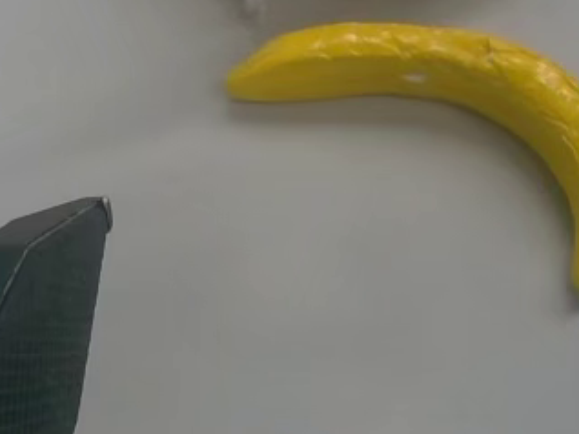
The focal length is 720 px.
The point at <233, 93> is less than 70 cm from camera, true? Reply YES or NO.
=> YES
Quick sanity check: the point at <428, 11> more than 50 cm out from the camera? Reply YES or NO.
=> NO
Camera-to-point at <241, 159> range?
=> about 26.4 cm
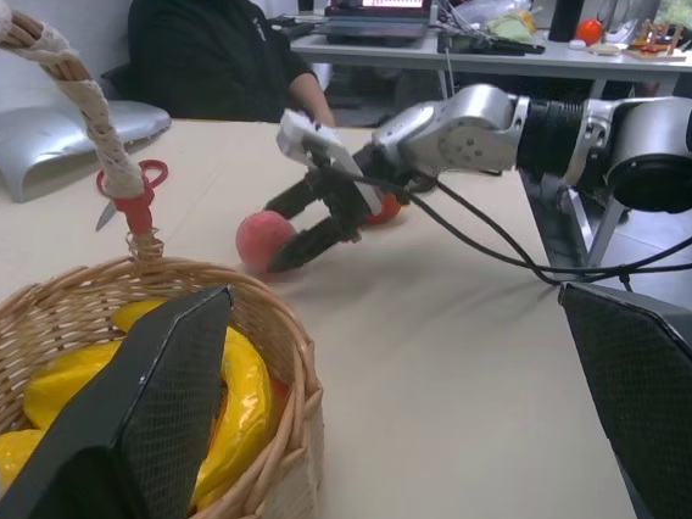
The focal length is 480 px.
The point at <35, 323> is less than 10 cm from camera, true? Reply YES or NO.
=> NO
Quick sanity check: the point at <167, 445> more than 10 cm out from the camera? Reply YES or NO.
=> NO
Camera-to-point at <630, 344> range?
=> about 7.9 cm
